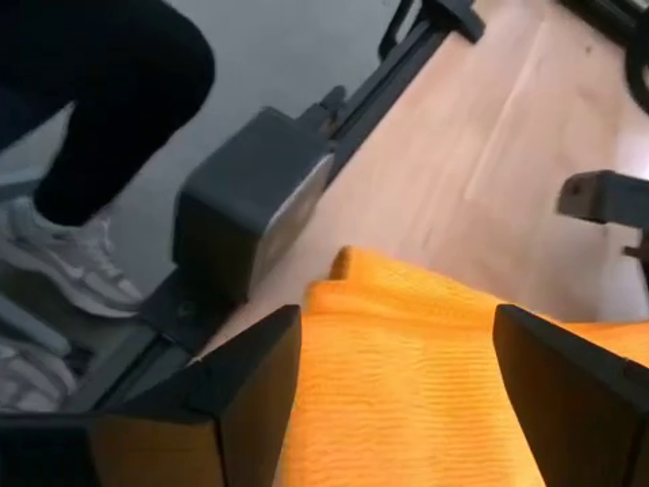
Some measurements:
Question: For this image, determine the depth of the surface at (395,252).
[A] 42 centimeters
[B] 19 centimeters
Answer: [B]

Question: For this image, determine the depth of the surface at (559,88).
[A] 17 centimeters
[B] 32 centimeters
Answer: [B]

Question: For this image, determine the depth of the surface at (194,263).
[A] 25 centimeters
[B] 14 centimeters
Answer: [B]

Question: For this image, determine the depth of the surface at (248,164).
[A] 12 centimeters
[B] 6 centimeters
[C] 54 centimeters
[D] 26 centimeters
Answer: [A]

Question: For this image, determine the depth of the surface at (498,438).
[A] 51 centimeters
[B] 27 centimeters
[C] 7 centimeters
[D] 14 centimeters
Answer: [D]

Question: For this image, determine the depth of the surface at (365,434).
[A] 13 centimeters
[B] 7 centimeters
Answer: [A]

